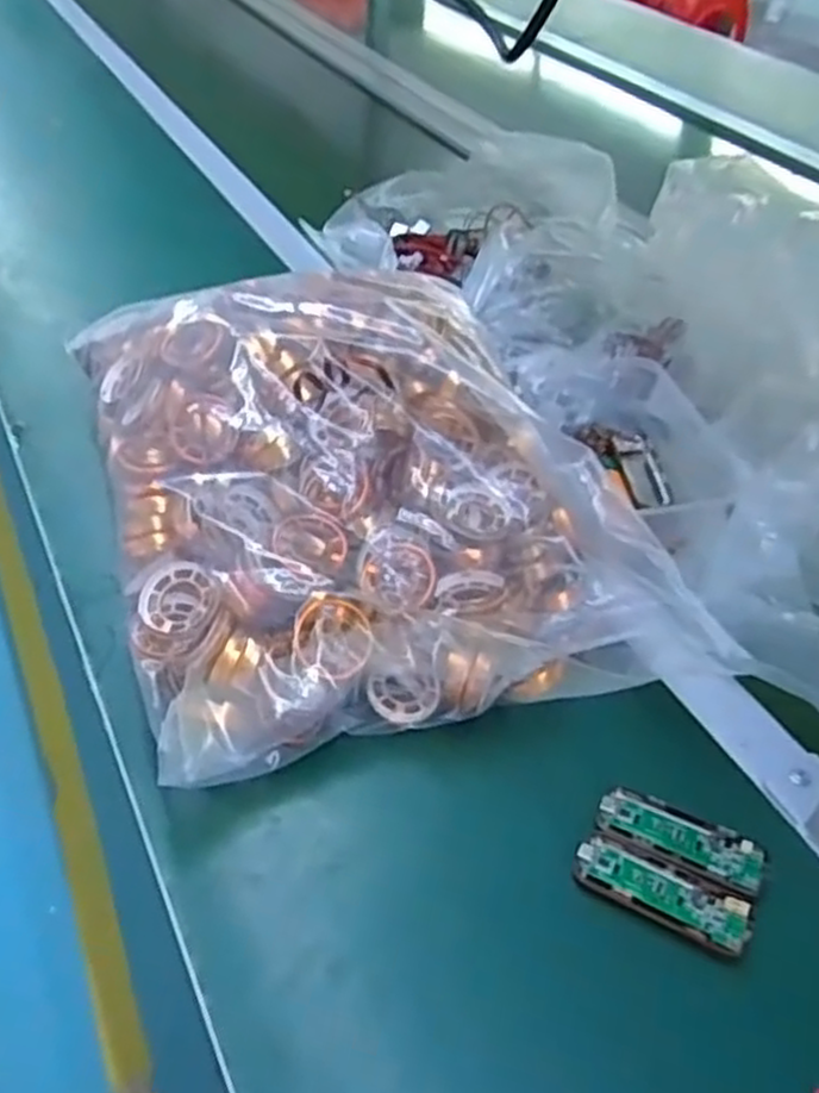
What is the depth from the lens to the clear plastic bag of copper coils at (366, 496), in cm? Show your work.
Edges: (156, 772), (728, 636)
Real span parallel to the image plane ≈ 37.0 cm
Span in pixels = sqrt((728 - 156)^2 + (772 - 636)^2) = 588 px
Focal length ≈ 860 px
Distance = focal length * real span / span in pixels = 860 * 37.0 / 588 = 54.1 cm
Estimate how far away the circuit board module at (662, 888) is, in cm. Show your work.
Edges: (574, 855), (751, 936)
Real span parallel to the image plane ≈ 9.3 cm
Span in pixels = sqrt((751 - 574)^2 + (936 - 855)^2) = 195 px
Distance = focal length * real span / span in pixels = 860 * 9.3 / 195 = 41.0 cm
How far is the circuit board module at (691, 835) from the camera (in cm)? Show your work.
Edges: (601, 799), (765, 875)
Real span parallel to the image plane ≈ 9.1 cm
Span in pixels = sqrt((765 - 601)^2 + (875 - 799)^2) = 181 px
Distance = focal length * real span / span in pixels = 860 * 9.1 / 181 = 43.2 cm
